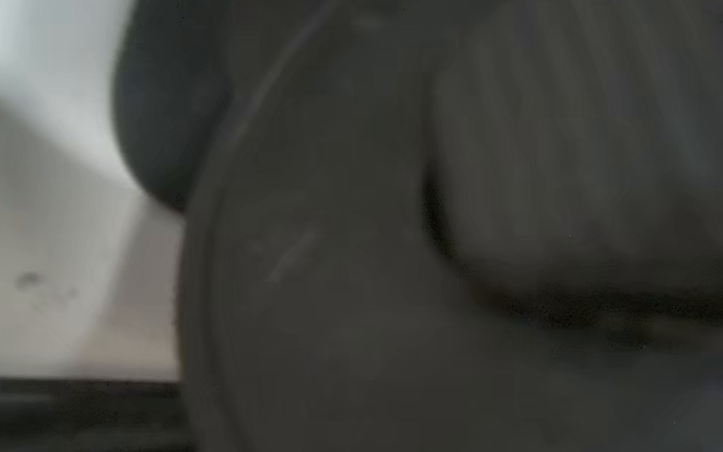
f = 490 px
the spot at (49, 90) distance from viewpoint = 0.06 metres
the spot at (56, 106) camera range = 0.06 metres
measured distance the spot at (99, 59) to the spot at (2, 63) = 0.01 metres
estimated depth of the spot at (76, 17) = 0.05 metres
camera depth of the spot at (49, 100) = 0.06 metres
